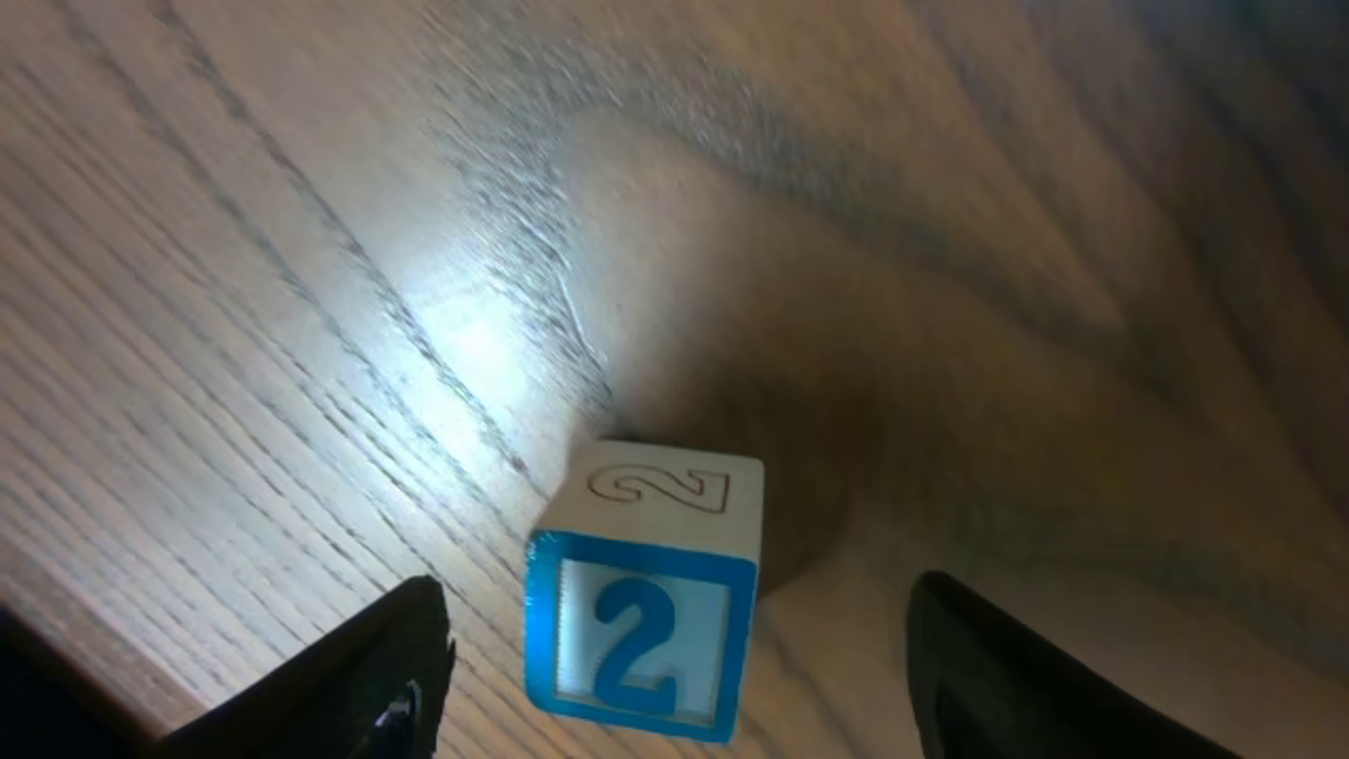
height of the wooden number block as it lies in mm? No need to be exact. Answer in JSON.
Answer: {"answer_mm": 31}
